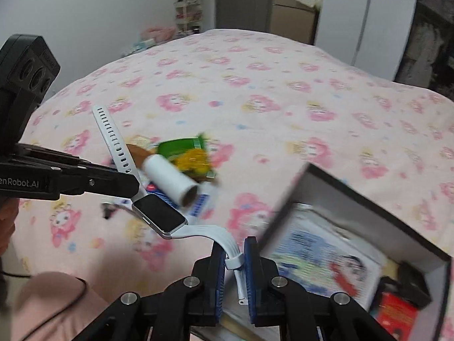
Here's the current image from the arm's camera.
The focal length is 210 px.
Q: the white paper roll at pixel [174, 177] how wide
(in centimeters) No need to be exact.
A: Approximately 4 centimeters.
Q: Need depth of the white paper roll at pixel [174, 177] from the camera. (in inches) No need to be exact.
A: Approximately 12 inches.
